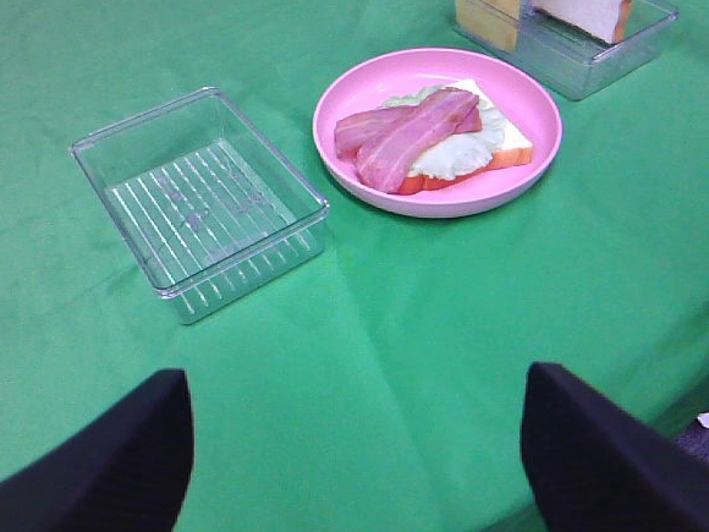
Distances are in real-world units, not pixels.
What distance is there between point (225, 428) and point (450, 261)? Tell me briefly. Around 20.0 cm.
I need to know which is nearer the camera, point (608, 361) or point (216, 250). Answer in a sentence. Point (608, 361) is in front.
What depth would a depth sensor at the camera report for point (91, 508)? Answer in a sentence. That's 7.9 cm.
